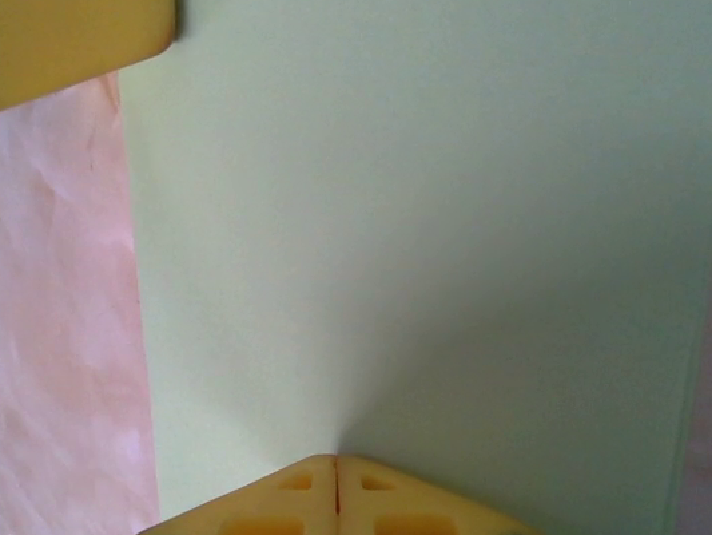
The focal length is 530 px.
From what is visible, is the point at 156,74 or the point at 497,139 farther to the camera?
the point at 156,74

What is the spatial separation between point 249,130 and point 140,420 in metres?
0.078

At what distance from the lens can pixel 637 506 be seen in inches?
2.62

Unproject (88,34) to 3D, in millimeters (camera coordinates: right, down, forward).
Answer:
(-39, -34, 76)

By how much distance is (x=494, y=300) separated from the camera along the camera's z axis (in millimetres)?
71

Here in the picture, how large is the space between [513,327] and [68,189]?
103 millimetres

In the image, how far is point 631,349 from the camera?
2.49 inches

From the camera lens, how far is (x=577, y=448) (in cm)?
6.9

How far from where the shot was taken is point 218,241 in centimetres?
9.6

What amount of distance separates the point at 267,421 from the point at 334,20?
0.070 m

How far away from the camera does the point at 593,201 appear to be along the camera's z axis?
0.204 ft

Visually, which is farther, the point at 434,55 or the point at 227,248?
the point at 227,248

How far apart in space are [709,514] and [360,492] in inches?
1.70

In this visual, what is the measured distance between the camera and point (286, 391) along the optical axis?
9.5 centimetres

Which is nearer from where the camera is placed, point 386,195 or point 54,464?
point 386,195

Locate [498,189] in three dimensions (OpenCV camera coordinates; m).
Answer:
(0.018, -0.010, 0.068)

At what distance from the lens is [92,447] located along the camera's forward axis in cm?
14.0
